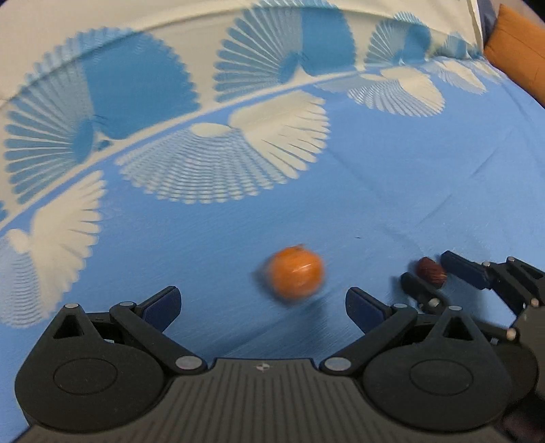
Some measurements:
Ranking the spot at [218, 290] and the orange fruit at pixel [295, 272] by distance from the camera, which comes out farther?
The spot at [218, 290].
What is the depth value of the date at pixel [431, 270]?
About 171 mm.
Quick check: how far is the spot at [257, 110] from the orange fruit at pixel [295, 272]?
About 236 mm.
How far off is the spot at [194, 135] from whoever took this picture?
About 286 mm.
